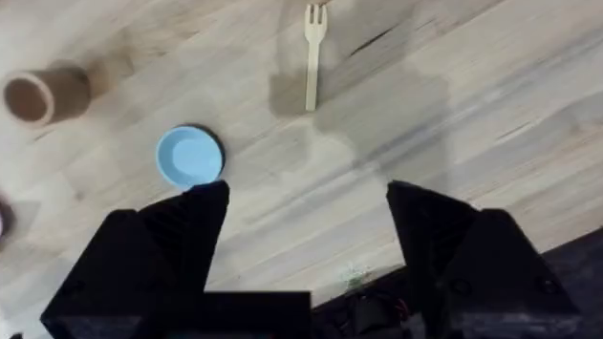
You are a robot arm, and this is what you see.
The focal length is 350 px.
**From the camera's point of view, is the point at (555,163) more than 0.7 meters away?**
no

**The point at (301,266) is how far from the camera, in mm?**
475 millimeters

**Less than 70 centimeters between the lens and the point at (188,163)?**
yes

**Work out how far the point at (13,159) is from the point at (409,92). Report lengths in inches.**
19 inches

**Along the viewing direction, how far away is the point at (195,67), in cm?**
39 centimeters

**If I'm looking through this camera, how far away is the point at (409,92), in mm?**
394 millimeters

